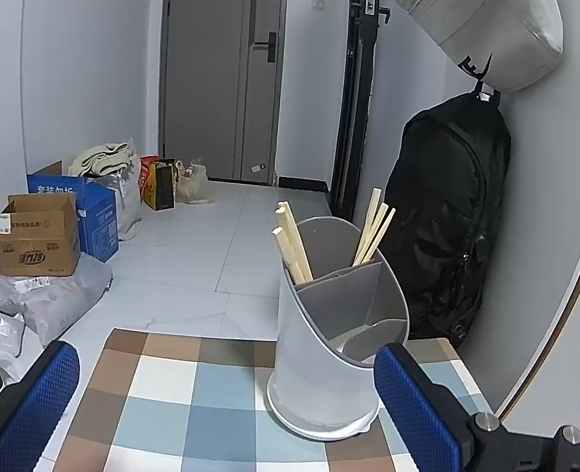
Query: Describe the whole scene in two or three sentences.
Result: A grey, slanted holder with several compartments and some pale wooden sticks stands on a checked surface, with parts of a gripper at the lower edges of the view. Behind it is a room with a pale tiled floor, a grey door, and boxes and bags on the left. A black backpack hangs on the right, below a pale bag or hat-like item.
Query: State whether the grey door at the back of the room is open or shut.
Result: The door is shut.
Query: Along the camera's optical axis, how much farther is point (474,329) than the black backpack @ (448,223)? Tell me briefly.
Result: 8.0 cm, approximately.
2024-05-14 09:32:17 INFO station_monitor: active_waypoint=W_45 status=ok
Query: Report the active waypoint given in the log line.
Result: W_45
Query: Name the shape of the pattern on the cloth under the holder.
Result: The pattern is made of squares and rectangles.
